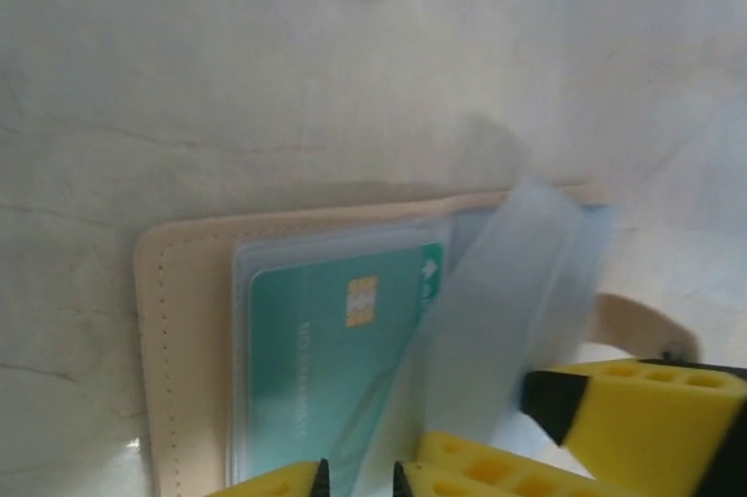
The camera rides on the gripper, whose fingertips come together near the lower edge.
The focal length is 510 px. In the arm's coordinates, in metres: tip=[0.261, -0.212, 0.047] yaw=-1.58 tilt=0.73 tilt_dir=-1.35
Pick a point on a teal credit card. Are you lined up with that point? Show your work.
Teal credit card: at (332, 322)
Where the gripper would land if lowered straight down: (283, 431)
Error right in the image: about 0.013 m
Error up in the image: about 0.022 m
Image right, in the arm's axes = (cos(yaw), sin(yaw)) = (cos(-1.58), sin(-1.58)) = (-0.009, -1.000)
Image up, in the arm's axes = (-sin(yaw), cos(yaw)) = (1.000, -0.009)
Move = error right * image right + error up * image up = 0.013 * (-0.009, -1.000) + 0.022 * (1.000, -0.009) = (0.022, -0.013) m
New position = tip + move = (0.261, -0.212) + (0.022, -0.013) = (0.283, -0.225) m
Length of the move = sqrt(0.022^2 + (-0.013)^2) = 0.026 m
Lined up (within 0.02 m)? 0.026 >= 0.02, so no
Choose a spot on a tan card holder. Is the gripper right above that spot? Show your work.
Tan card holder: at (184, 257)
Where the gripper would land if lowered straight down: (283, 431)
Error right in the image: about -0.015 m
Error up in the image: about 0.041 m
Image right, in the arm's axes = (cos(yaw), sin(yaw)) = (cos(-1.58), sin(-1.58)) = (-0.009, -1.000)
Image up, in the arm's axes = (-sin(yaw), cos(yaw)) = (1.000, -0.009)
Move = error right * image right + error up * image up = -0.015 * (-0.009, -1.000) + 0.041 * (1.000, -0.009) = (0.041, 0.015) m
New position = tip + move = (0.261, -0.212) + (0.041, 0.015) = (0.302, -0.197) m
Length of the move = sqrt(0.041^2 + 0.015^2) = 0.044 m
Lined up (within 0.02 m)? 0.044 >= 0.02, so no
